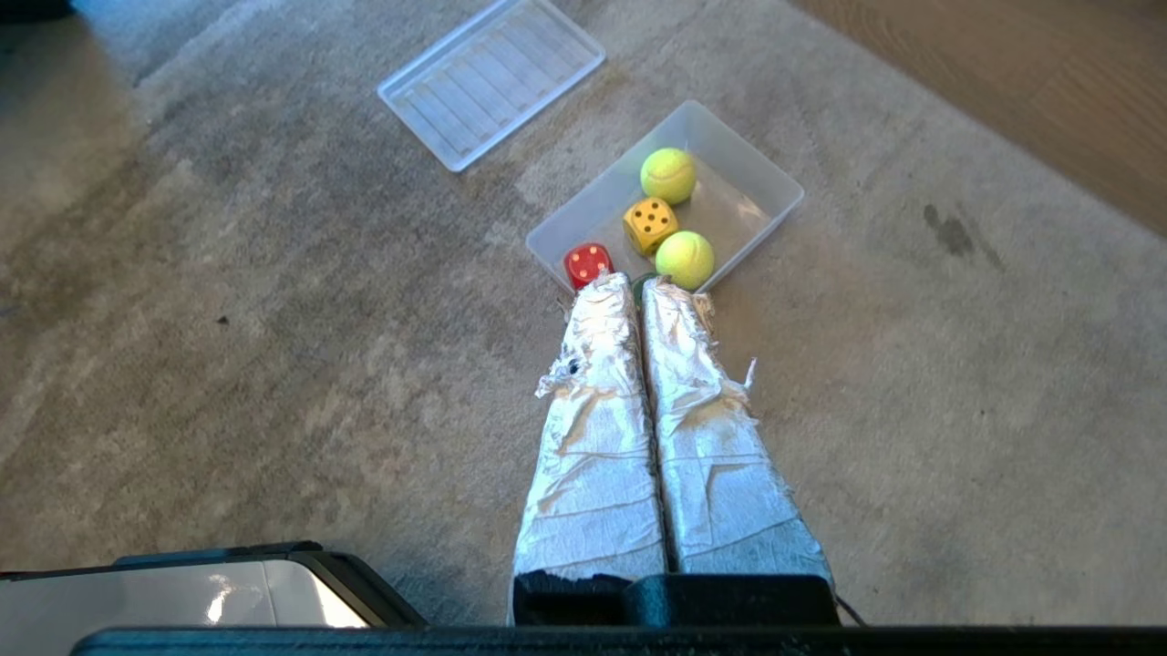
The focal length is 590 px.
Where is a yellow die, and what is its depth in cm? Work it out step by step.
Pixel: (650, 220)
Edge pixels: (631, 241), (668, 205)
Span in pixels = sqrt((668 - 631)^2 + (241 - 205)^2) = 52 px
Real span: about 6.0 cm
Depth = focal length * real span / span in pixels = 590 * 6.0 / 52 = 68.1 cm
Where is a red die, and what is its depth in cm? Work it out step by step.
Pixel: (585, 261)
Edge pixels: (568, 273), (606, 251)
Span in pixels = sqrt((606 - 568)^2 + (273 - 251)^2) = 44 px
Real span: about 5.1 cm
Depth = focal length * real span / span in pixels = 590 * 5.1 / 44 = 68.4 cm
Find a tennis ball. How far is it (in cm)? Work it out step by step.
Pixel: (666, 171)
Edge pixels: (641, 176), (695, 176)
Span in pixels = 695 - 641 = 54 px
Real span: about 6.3 cm
Depth = focal length * real span / span in pixels = 590 * 6.3 / 54 = 68.8 cm
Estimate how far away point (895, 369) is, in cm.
65.7
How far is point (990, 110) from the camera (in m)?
0.755
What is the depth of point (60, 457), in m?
0.696
